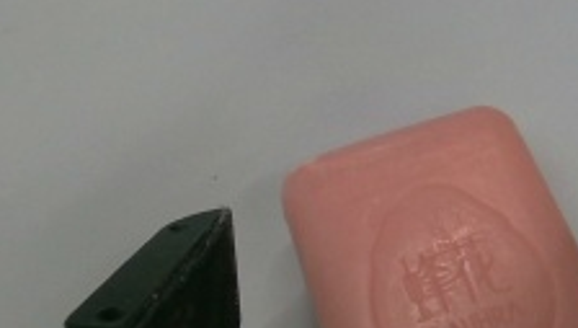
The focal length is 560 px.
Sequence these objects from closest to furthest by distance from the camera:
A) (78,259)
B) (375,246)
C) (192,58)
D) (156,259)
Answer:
(156,259) < (375,246) < (78,259) < (192,58)

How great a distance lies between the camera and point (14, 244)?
0.15 metres

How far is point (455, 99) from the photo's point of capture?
0.15 meters

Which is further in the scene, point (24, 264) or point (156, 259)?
point (24, 264)

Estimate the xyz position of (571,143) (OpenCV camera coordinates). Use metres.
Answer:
(0.073, -0.006, 0.137)

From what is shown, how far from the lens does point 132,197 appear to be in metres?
0.15

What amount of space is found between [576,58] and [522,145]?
5.4cm

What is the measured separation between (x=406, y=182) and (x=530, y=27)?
3.06 inches

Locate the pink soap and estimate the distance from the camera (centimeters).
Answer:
(470, 313), 9.7 centimeters

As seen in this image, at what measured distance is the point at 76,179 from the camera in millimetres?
159

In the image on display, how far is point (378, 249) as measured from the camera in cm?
10.6

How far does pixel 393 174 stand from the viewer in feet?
0.37

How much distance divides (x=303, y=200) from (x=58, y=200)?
75 millimetres

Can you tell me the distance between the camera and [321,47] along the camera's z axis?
6.54 inches

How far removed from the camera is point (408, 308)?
0.327 feet

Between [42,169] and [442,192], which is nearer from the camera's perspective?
[442,192]

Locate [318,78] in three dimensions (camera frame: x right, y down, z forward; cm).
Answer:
(0.9, -2.4, 16.1)

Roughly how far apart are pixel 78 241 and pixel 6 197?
26 mm
